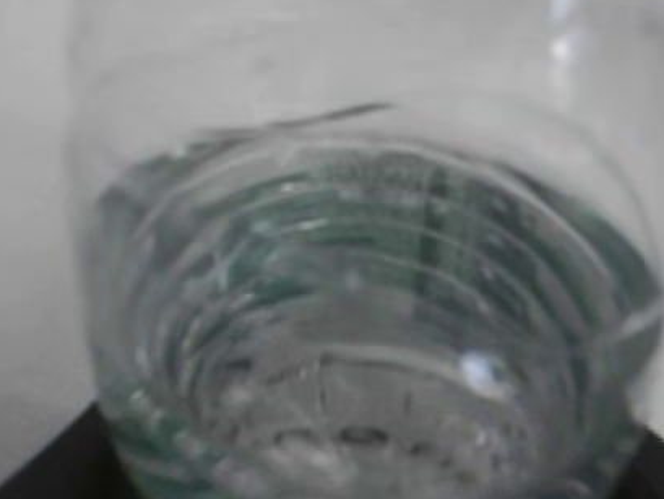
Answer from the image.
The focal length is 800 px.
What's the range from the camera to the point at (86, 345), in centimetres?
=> 18.9 centimetres
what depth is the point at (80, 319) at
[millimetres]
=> 193 millimetres
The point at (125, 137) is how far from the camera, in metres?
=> 0.253 metres
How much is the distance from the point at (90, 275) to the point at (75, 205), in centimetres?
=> 2.8 centimetres
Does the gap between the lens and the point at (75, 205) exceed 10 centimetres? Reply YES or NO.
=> YES
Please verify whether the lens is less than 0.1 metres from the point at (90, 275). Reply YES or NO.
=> NO
